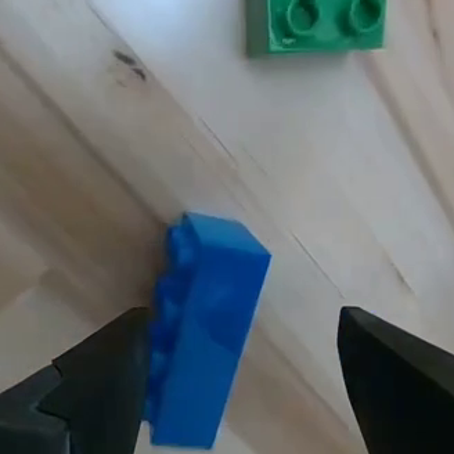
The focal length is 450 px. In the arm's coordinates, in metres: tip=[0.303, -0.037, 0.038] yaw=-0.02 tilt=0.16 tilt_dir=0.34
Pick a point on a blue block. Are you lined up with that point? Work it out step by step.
Blue block: pixel (205, 332)
Going straight down, the gripper lands at: (231, 307)
Error right in the image ≈ -0.007 m
Error up in the image ≈ -0.007 m
Image right, in the arm's axes = (cos(yaw), sin(yaw)) = (cos(-0.02), sin(-0.02)) = (1.000, -0.020)
Image up, in the arm's axes = (-sin(yaw), cos(yaw)) = (0.020, 1.000)
Move = error right × image right + error up × image up = -0.007 × (1.000, -0.020) + (-0.007) × (0.020, 1.000) = (-0.007, -0.007) m
Goal = tip + move = (0.303, -0.037) + (-0.007, -0.007) = (0.296, -0.044) m
Distance to move = √((-0.007)² + (-0.007)²) = 0.010 m
Lined up (within 0.02 m)? 0.010 < 0.02, so yes
